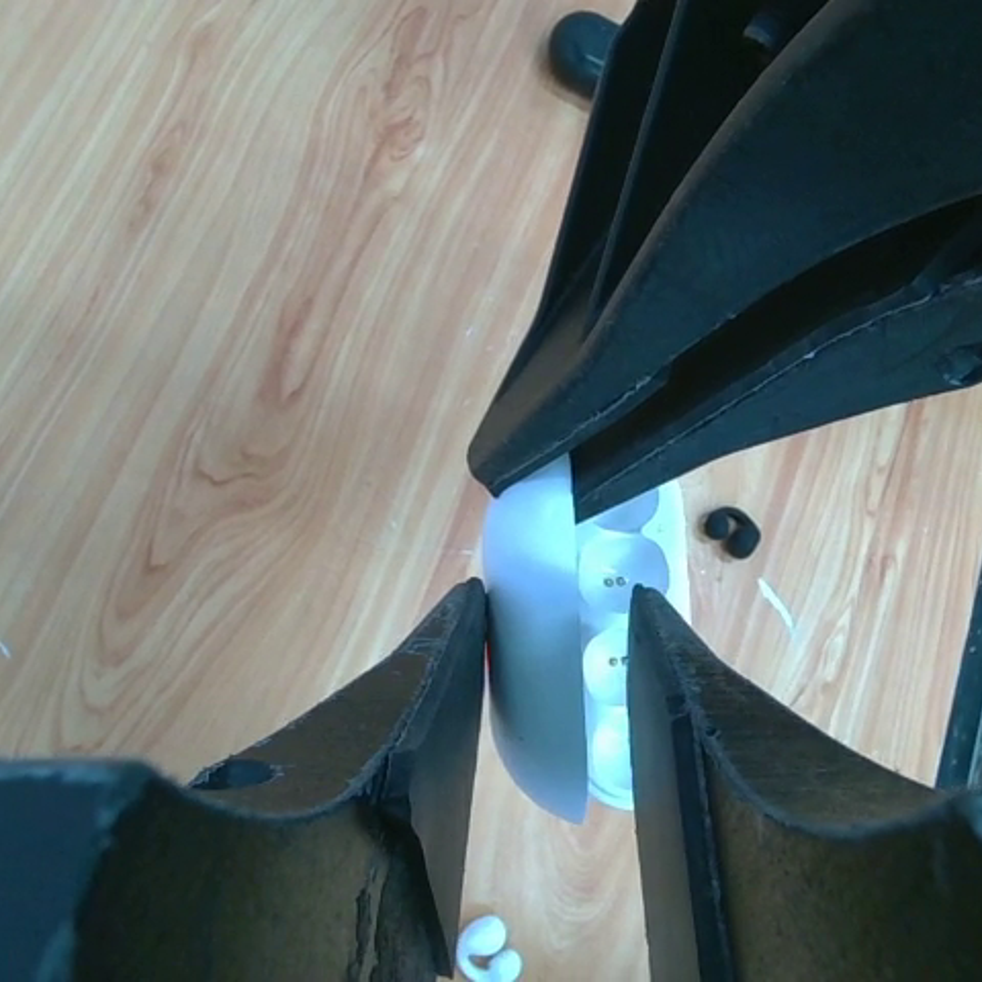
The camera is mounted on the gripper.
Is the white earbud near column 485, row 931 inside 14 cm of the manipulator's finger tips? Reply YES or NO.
NO.
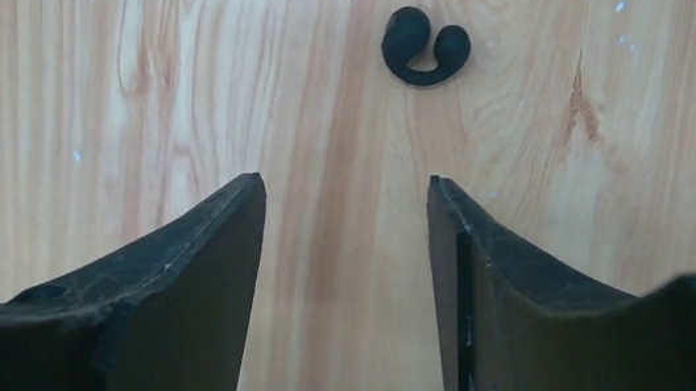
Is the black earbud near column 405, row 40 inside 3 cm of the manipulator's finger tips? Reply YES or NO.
NO.
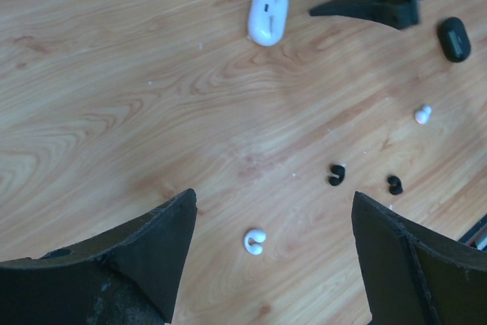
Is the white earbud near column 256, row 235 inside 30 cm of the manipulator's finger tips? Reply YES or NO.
YES.
